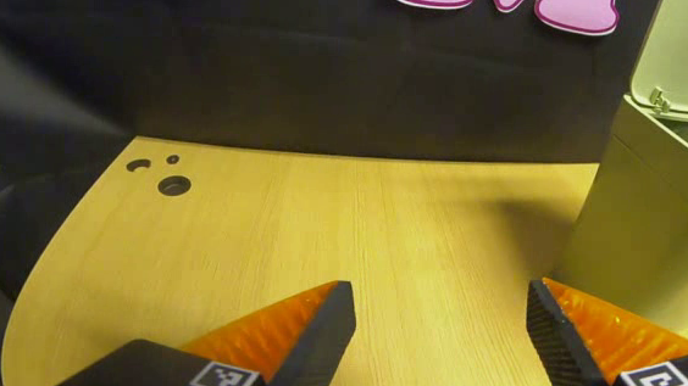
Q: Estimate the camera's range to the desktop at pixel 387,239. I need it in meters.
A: approx. 0.529 meters
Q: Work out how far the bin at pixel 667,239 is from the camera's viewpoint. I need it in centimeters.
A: approx. 25.5 centimeters
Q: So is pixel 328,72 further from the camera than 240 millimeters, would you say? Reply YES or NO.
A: YES
